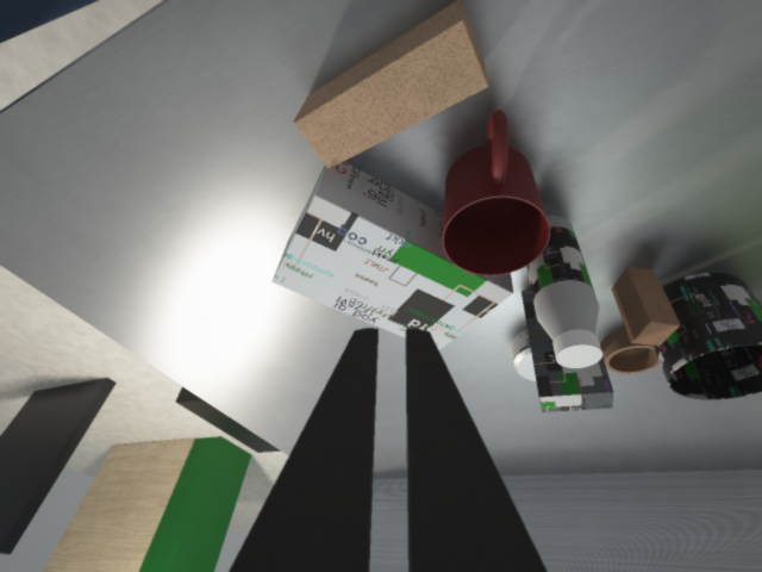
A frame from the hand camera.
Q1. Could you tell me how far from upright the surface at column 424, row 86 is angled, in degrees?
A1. 90°

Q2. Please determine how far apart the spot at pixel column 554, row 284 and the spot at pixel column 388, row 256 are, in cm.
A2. 13.2 cm

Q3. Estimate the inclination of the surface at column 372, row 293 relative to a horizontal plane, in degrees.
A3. 0°

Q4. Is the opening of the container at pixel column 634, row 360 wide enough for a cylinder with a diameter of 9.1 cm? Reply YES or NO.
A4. NO

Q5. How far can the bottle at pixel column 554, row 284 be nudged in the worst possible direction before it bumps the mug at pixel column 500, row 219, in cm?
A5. 2.2 cm

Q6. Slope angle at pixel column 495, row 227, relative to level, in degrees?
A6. 88°

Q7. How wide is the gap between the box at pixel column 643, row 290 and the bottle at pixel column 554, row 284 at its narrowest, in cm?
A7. 6.8 cm

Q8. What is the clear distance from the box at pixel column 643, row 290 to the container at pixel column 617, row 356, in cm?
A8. 6.4 cm

